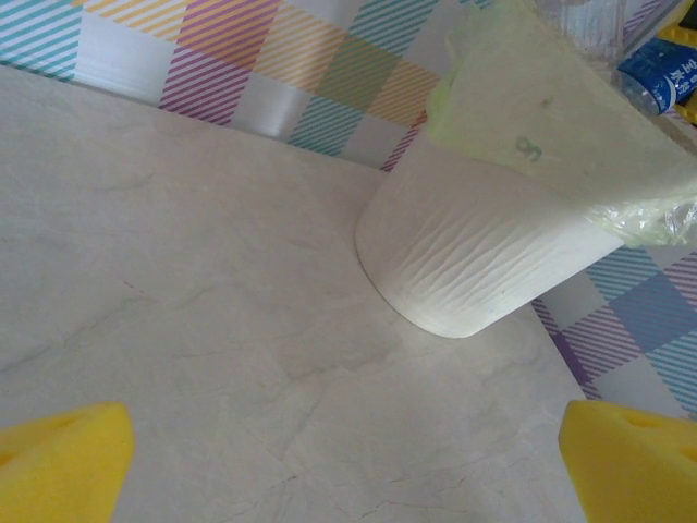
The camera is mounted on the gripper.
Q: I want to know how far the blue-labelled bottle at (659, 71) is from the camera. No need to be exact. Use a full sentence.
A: Looking through the camera, the blue-labelled bottle at (659, 71) is about 36 cm away.
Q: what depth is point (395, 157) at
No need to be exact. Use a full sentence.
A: From the viewpoint of this photo, point (395, 157) is 70 cm away.
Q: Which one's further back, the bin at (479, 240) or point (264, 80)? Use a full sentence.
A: For the bin at (479, 240) versus point (264, 80), the deeper object is point (264, 80).
